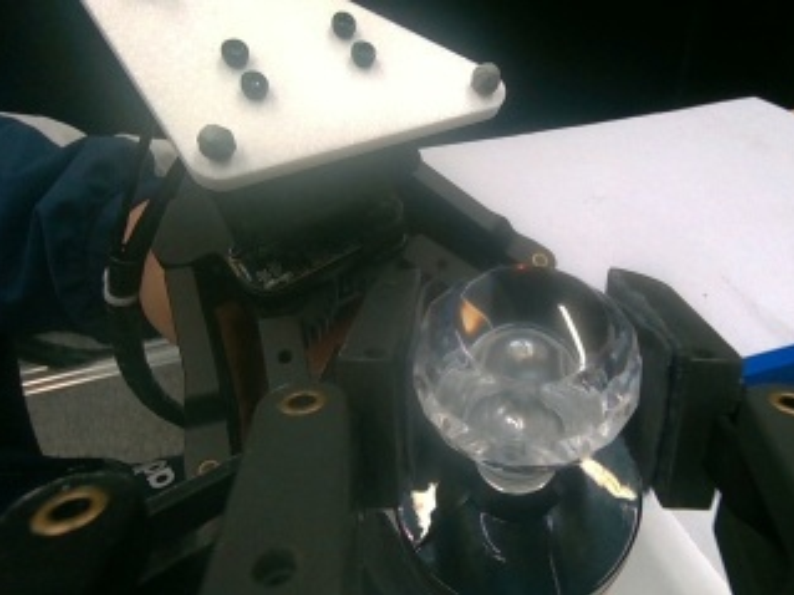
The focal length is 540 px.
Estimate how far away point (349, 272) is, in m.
0.153
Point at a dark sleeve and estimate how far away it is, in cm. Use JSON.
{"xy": [36, 192], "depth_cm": 21.0}
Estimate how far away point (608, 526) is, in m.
0.093
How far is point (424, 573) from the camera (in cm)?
9.1
